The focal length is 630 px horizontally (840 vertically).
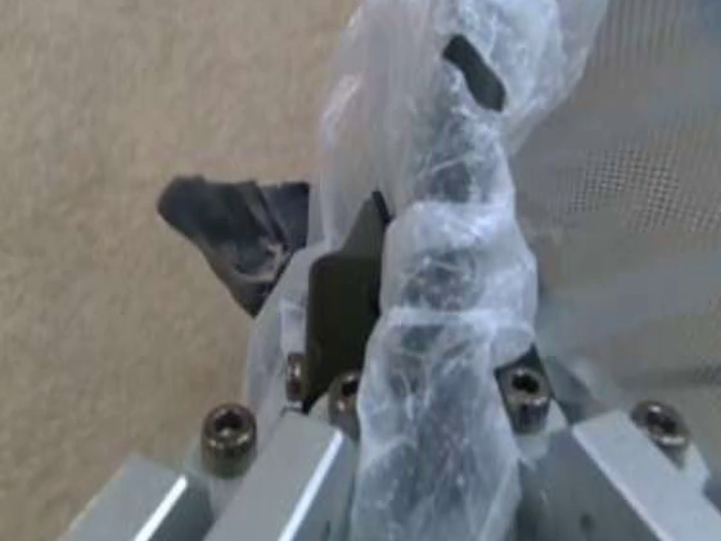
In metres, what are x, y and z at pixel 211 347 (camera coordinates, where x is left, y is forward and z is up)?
(0.084, 0.355, -0.033)

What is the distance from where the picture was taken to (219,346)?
1.169 ft

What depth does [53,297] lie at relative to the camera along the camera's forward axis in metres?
0.343

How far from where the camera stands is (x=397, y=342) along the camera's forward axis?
108 mm

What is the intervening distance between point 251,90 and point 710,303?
27.1cm

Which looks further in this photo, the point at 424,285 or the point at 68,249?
the point at 68,249

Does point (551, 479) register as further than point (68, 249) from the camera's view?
No

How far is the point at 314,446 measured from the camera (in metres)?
0.089

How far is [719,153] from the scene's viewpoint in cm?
22.0

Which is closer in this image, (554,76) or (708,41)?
(554,76)

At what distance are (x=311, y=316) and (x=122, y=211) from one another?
0.884 feet

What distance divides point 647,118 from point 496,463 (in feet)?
0.536

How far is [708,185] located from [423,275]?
0.161 m

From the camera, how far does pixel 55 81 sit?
37.0 cm

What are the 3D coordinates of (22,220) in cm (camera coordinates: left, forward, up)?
(19.1, 34.8, 2.1)

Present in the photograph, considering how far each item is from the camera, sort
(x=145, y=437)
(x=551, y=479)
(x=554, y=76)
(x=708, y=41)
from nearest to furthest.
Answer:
(x=551, y=479), (x=554, y=76), (x=708, y=41), (x=145, y=437)

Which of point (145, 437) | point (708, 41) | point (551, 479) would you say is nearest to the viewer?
point (551, 479)

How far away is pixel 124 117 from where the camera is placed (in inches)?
14.69

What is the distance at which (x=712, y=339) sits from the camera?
0.227 metres

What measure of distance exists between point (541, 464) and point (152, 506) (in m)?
0.059

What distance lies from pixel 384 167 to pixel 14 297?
0.935 feet

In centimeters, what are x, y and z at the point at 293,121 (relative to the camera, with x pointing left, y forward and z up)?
(4.2, 39.7, 7.1)

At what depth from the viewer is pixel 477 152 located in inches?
4.48
